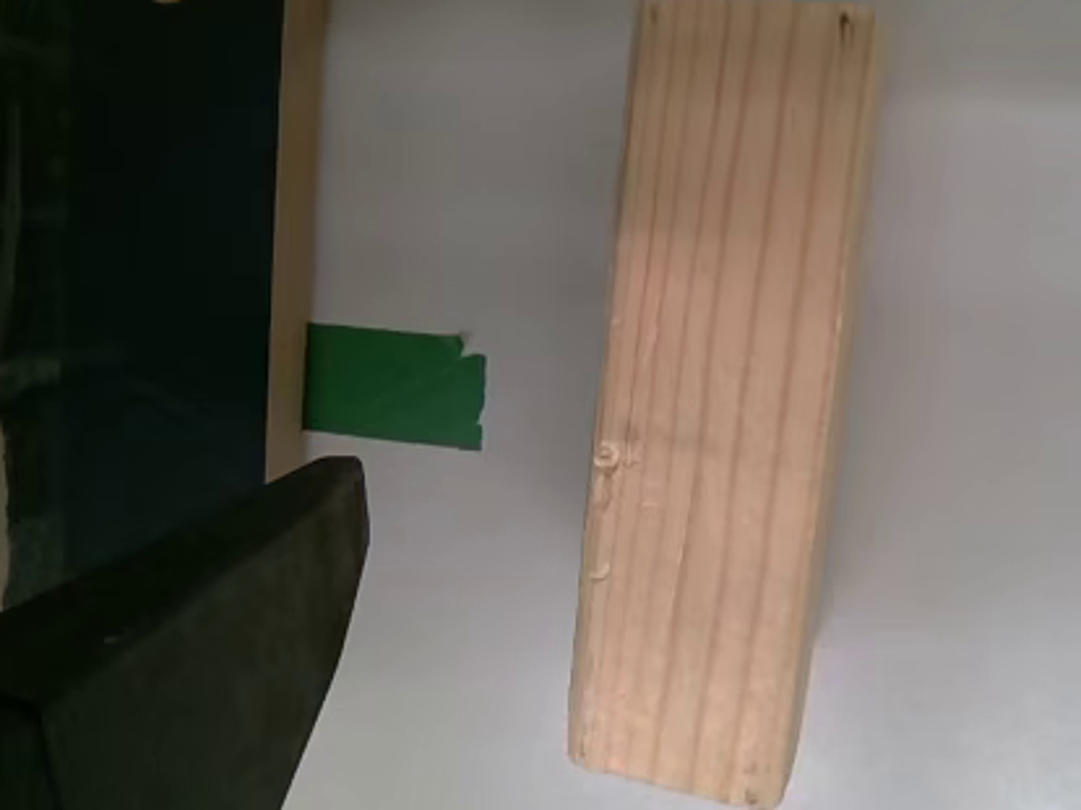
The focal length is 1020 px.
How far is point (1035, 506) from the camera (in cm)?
20.8
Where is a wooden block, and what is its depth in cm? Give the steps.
Pixel: (743, 178)
Opposite edges: (677, 786), (763, 2)
Apparent size = √((763 − 677)² + (786 − 2)²) = 789 px
Actual size ≈ 12.8 cm
Distance = focal length × actual size ÷ apparent size = 1020 × 12.8 ÷ 789 = 16.5 cm
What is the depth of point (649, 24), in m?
0.158
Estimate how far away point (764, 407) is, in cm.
15.9
